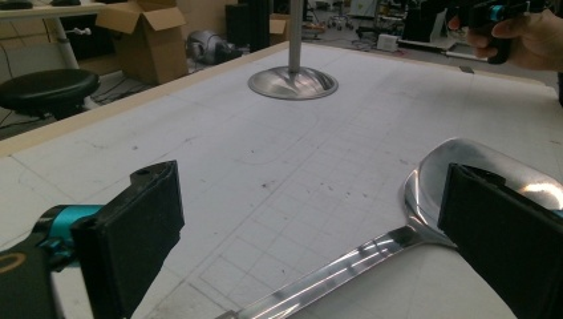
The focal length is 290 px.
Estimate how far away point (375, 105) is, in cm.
41.8
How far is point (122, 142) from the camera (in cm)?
31.6
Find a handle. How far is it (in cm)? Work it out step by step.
Position in the image: (302, 293)
Endpoints: (324, 268), (335, 288)
Size in the image = √((335 - 324)² + (288 - 268)²) = 23 px
True size ≈ 1.4 cm
Depth = focal length × true size / size in the image = 290 × 1.4 / 23 = 17.7 cm
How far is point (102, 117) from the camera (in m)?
0.367
